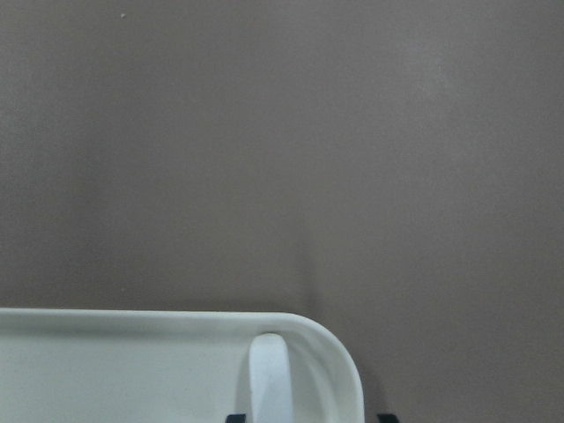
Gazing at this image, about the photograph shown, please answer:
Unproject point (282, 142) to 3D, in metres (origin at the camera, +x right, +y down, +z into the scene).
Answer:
(0.000, -0.039, 0.225)

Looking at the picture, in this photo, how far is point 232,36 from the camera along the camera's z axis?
0.813ft

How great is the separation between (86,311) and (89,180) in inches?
2.71

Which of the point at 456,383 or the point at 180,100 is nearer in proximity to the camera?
the point at 456,383

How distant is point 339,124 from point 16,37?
0.655 feet

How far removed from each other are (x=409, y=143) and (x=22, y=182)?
8.16 inches

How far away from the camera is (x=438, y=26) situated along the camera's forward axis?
254 mm

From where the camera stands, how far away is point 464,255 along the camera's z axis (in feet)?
0.676

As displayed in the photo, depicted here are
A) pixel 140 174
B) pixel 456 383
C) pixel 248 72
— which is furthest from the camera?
pixel 248 72

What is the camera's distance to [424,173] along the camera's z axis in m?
0.221

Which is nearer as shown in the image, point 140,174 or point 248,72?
point 140,174

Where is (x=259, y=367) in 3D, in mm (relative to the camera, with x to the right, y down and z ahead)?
(-10, 66, 177)

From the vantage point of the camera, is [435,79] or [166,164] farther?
[435,79]

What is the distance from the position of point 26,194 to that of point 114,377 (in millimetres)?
105

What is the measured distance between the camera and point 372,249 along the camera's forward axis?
0.206m

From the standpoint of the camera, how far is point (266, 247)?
0.205 m

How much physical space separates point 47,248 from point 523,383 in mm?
235

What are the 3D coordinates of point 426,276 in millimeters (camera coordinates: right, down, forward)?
(71, 31, 202)

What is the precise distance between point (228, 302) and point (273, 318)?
24mm

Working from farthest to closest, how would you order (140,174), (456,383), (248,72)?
1. (248,72)
2. (140,174)
3. (456,383)

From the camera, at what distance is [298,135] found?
8.92 inches

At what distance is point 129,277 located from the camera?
19.9cm

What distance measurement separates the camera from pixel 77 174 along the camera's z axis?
216mm
